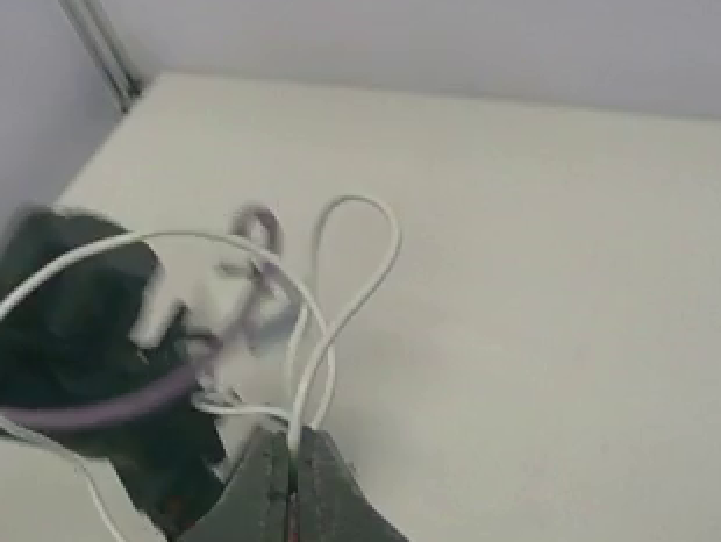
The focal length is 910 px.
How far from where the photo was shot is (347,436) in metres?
0.682

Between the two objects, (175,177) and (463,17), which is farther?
(175,177)

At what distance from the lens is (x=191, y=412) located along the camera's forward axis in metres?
0.486

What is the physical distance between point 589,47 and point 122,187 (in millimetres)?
484

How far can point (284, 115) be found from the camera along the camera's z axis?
963mm

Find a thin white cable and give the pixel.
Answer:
(131, 238)

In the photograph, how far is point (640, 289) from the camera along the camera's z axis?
70.4 centimetres

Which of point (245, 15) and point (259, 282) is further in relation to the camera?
point (245, 15)

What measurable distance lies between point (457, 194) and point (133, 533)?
401mm

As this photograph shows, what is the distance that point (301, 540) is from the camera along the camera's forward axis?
0.315 ft

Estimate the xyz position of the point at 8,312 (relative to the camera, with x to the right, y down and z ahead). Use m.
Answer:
(-0.160, 0.019, 0.402)

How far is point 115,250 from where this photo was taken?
41.6 centimetres

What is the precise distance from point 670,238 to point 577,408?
170 mm

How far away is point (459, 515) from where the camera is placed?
61.7cm

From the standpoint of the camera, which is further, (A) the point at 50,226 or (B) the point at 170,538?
(B) the point at 170,538

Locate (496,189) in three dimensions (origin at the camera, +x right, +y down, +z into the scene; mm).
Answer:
(118, -70, 813)

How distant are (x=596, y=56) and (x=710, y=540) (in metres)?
0.421

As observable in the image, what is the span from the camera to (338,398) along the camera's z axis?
2.321 ft
